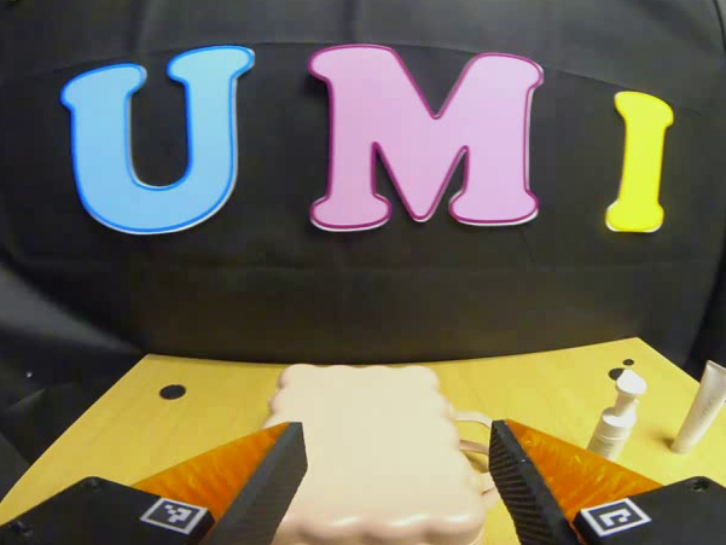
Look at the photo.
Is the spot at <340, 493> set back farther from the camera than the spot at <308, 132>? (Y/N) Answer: N
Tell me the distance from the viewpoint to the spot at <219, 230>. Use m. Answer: 0.567
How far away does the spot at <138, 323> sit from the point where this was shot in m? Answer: 0.641
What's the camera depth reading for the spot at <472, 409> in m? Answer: 0.583
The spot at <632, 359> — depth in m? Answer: 0.647
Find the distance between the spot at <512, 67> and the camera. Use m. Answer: 0.489
